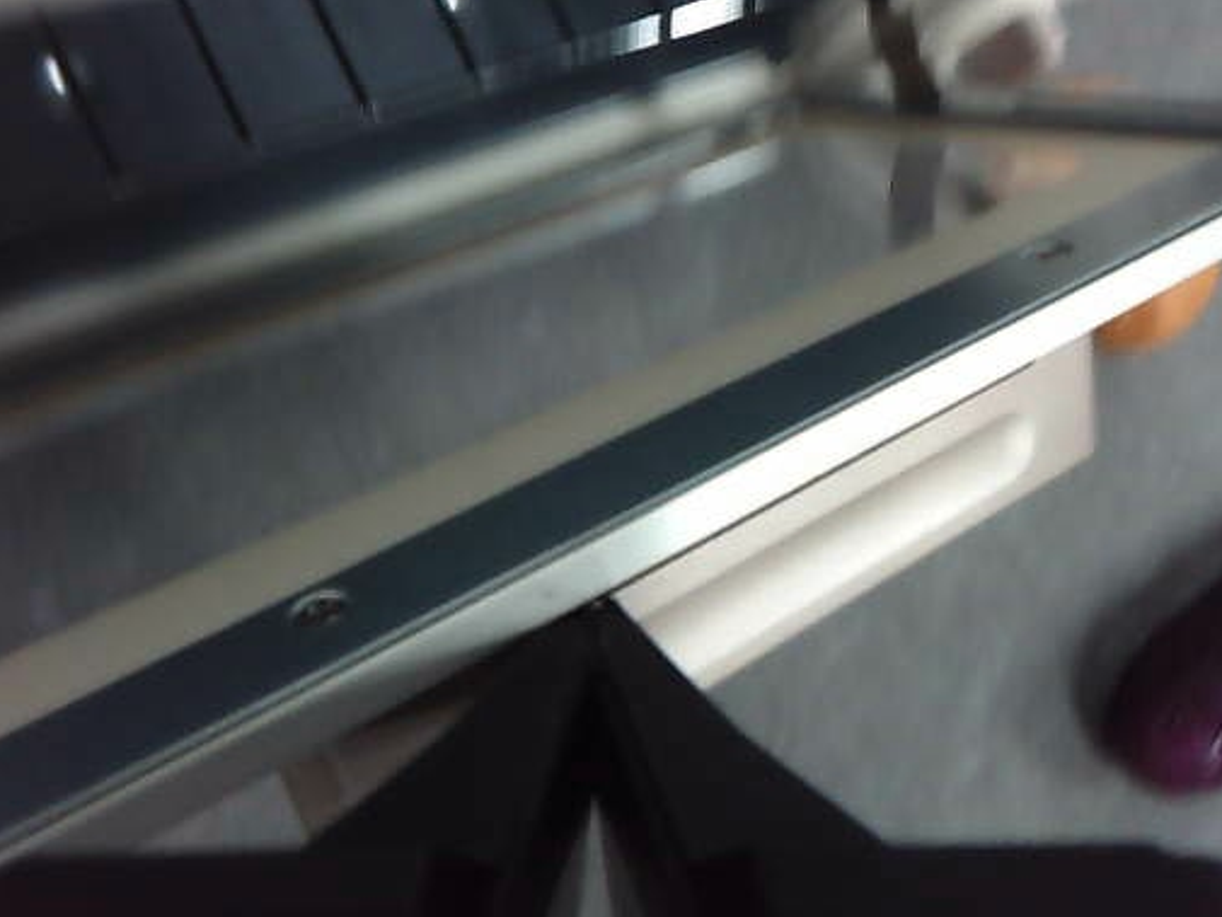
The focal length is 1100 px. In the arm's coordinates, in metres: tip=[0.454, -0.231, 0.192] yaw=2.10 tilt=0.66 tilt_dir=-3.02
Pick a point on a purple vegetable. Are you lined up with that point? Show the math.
Purple vegetable: at (1208, 698)
Spot straight below the gripper: (392, 684)
Error right in the image ~ 0.246 m
Error up in the image ~ -0.005 m
Image right, in the arm's axes = (cos(yaw), sin(yaw)) = (cos(2.10), sin(2.10)) = (-0.505, 0.863)
Image up, in the arm's axes = (-sin(yaw), cos(yaw)) = (-0.863, -0.505)
Move = error right * image right + error up * image up = 0.246 * (-0.505, 0.863) + (-0.005) * (-0.863, -0.505) = (-0.120, 0.215) m
New position = tip + move = (0.454, -0.231) + (-0.120, 0.215) = (0.334, -0.016) m
Distance to move = sqrt((-0.120)**2 + 0.215**2) = 0.246 m
Lined up (within 0.02 m)? 0.246 >= 0.02, so no
